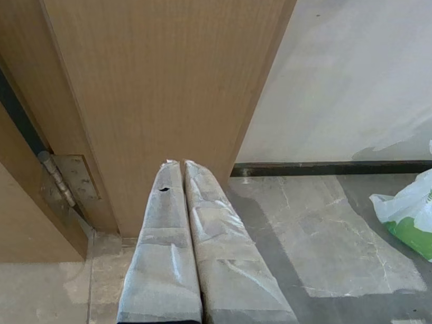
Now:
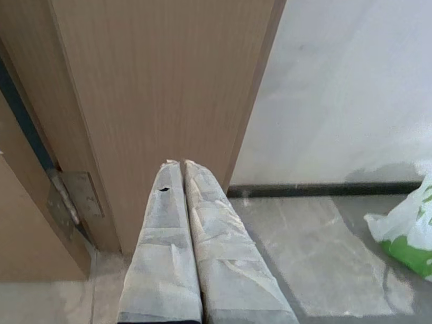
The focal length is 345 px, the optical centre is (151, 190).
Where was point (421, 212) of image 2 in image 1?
[431, 195]
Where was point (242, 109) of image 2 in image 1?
[252, 90]
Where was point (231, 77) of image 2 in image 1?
[242, 55]
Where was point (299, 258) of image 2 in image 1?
[301, 238]
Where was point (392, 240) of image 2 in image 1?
[398, 221]
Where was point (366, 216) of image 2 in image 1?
[372, 197]
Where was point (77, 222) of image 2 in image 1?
[72, 204]
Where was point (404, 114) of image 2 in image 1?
[422, 90]
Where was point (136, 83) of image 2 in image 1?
[133, 61]
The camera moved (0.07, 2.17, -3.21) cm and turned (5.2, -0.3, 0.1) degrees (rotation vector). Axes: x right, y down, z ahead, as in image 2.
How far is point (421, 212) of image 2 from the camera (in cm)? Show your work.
Same point in image 1: (431, 195)
Lens distortion: small
Without the rotation = (431, 195) rotated by (-5.2, 0.3, -0.1) degrees = (436, 226)
Disparity in x = 436 − 421 = 15 px
Pixels from centre = 436 − 151 = 285 px
Depth = (focal length × move right − pixels from centre × move ahead) ÷ disparity = (345 × 0.07 − 285 × (-3.21)) ÷ 15 = (24.15 − (-914.85)) ÷ 15 = 939 ÷ 15 = 62.6 cm
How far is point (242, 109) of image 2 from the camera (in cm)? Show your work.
Same point in image 1: (252, 90)
Lens distortion: small
Without the rotation = (252, 90) rotated by (-5.2, 0.3, -0.1) degrees = (252, 123)
Disparity in y = 123 − 109 = 14 px
Pixels from centre = 123 − 190 = -67 px
Depth = (focal length × move down − pixels from centre × move ahead) ÷ disparity = (345 × 2.17 − (-67) × (-3.21)) ÷ 14 = (748.65 − 215.07) ÷ 14 = 533.58 ÷ 14 = 38.1 cm
